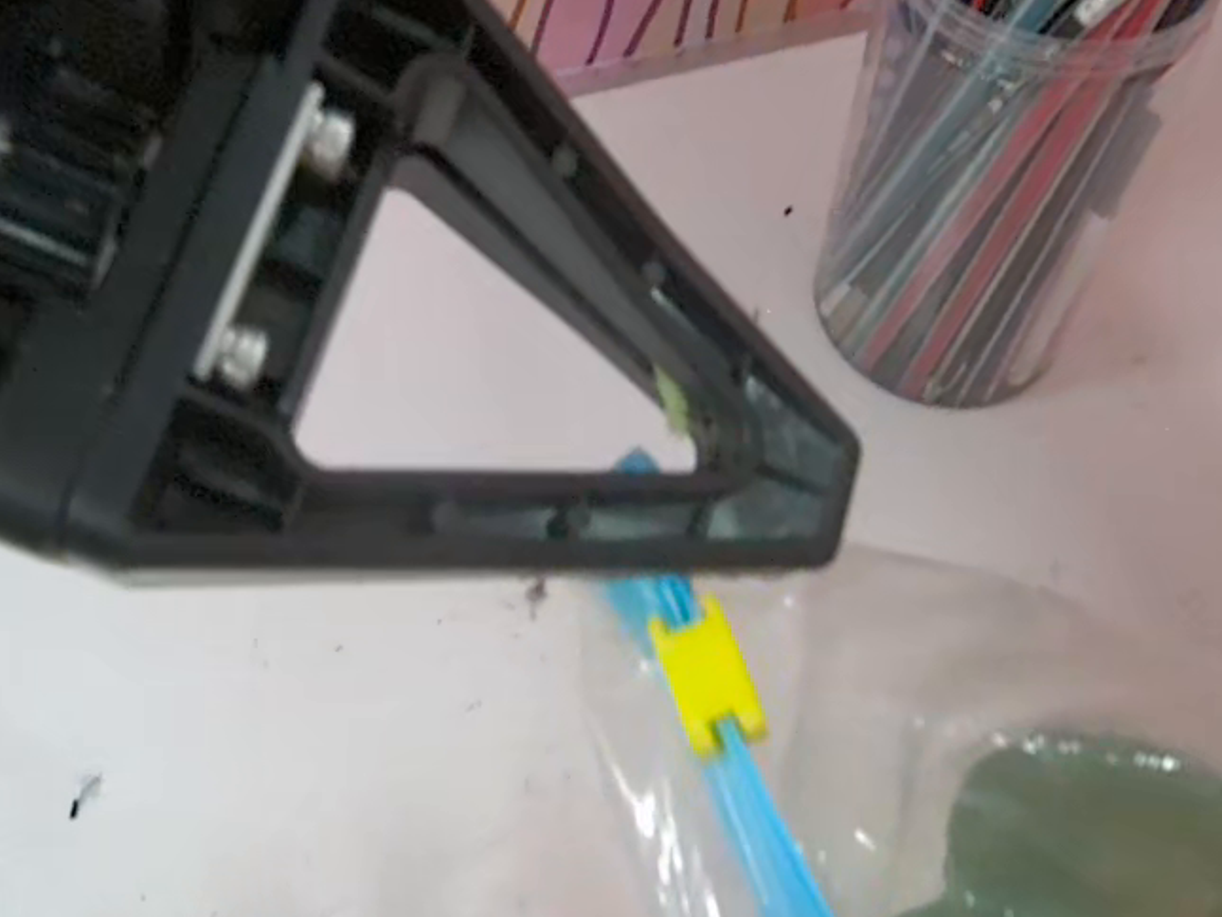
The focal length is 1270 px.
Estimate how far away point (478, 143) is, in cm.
14.1
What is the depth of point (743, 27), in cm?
60.4
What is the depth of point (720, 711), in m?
0.135
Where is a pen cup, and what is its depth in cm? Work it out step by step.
Position in the image: (1005, 122)
Edges: (845, 155), (1109, 216)
Apparent size = sqrt((1109 - 845)^2 + (216 - 155)^2) = 271 px
True size: about 7.8 cm
Depth = focal length * true size / apparent size = 1270 * 7.8 / 271 = 36.6 cm
